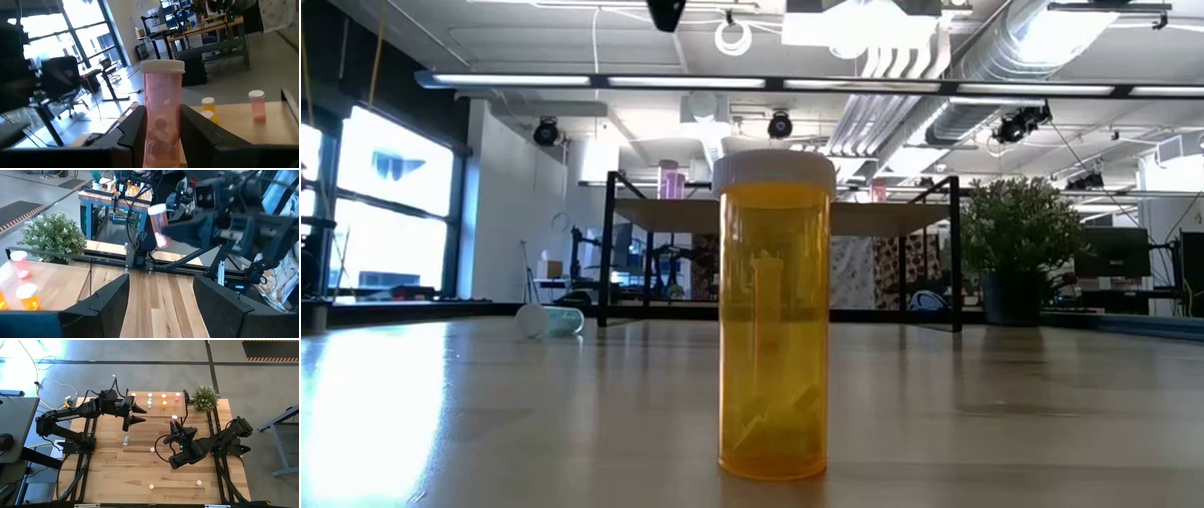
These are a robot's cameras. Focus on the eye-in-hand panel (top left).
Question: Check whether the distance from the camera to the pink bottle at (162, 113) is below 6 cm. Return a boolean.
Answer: False

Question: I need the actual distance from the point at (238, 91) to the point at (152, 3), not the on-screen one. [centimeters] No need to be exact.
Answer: 393 cm.

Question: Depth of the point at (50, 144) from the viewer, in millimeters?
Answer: 2579 mm.

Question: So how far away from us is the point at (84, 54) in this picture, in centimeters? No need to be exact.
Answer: 456 cm.

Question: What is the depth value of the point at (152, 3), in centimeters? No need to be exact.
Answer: 507 cm.

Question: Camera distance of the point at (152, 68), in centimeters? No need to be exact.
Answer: 9 cm.

